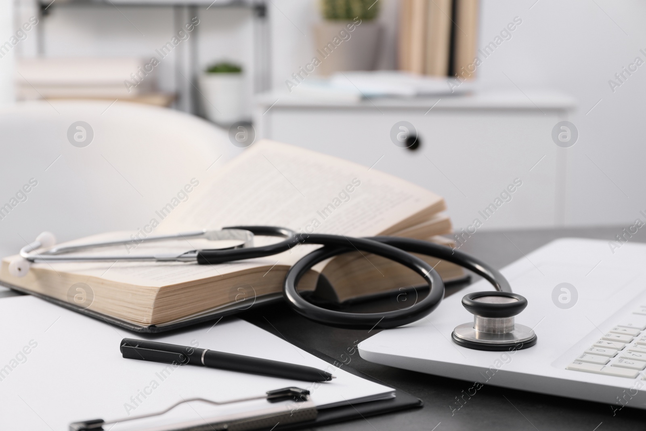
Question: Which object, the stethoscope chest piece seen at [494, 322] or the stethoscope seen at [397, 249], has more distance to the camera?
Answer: The stethoscope

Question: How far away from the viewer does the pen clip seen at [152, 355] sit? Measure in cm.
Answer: About 53.7 centimeters

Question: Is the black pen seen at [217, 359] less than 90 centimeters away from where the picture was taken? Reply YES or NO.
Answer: YES

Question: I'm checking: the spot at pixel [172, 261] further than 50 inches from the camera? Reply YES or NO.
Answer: NO

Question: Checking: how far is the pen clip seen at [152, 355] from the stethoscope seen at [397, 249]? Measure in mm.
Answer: About 181 millimeters

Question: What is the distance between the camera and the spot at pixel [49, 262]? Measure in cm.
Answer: About 66.7 centimeters

